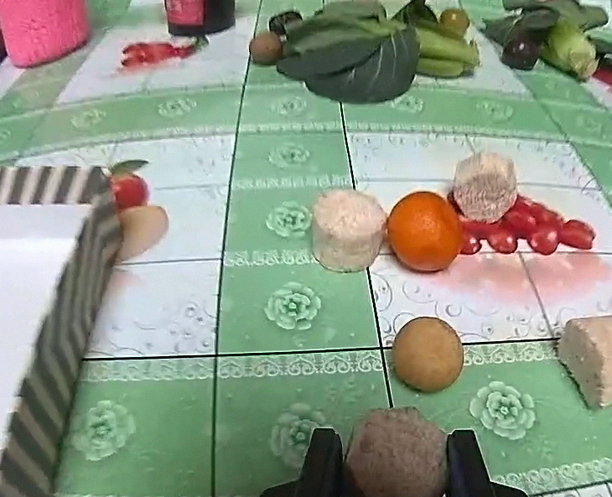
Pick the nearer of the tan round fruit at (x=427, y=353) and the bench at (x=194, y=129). the tan round fruit
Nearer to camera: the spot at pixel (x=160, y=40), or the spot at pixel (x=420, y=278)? That's the spot at pixel (x=420, y=278).
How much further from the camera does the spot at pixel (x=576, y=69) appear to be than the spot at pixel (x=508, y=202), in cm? 13.4 cm behind.
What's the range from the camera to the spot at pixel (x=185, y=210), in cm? 23.3 cm or so.
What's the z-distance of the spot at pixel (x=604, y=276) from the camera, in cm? Approximately 20.4 cm.
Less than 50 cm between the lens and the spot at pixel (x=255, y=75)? Yes
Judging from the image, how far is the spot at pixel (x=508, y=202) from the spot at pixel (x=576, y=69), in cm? Roughly 21.8 cm in a straight line.
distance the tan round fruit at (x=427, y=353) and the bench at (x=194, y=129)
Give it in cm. About 19.1 cm apart.
